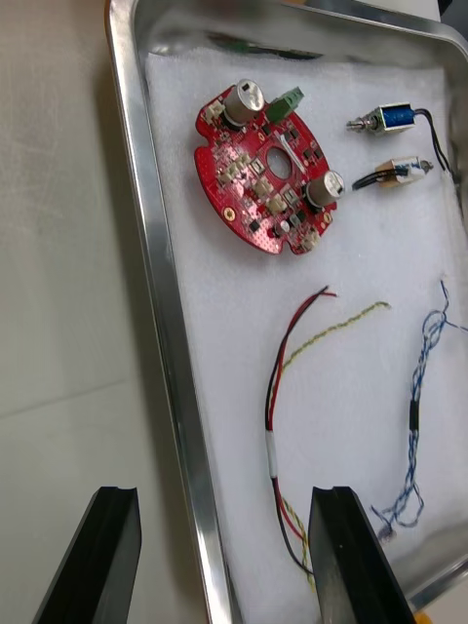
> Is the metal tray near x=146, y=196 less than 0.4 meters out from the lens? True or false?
True.
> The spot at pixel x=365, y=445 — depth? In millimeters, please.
About 260 millimeters.
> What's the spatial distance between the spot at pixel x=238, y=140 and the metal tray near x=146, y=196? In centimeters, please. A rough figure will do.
About 7 centimeters.
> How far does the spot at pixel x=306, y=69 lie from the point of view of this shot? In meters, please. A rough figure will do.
About 0.24 meters.
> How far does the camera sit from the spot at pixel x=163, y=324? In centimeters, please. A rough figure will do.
About 17 centimeters.
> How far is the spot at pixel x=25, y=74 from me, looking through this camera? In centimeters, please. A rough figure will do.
About 17 centimeters.
